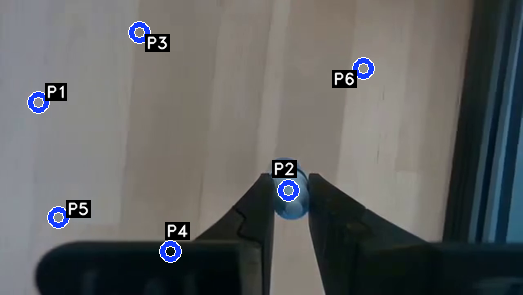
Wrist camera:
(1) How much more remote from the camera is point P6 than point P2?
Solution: approximately 0.094 m
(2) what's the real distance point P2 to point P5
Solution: approximately 0.144 m
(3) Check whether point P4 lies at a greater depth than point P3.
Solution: no
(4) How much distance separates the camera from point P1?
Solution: approximately 0.148 m
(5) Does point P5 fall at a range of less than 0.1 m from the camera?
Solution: no
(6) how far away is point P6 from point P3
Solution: approximately 0.149 m
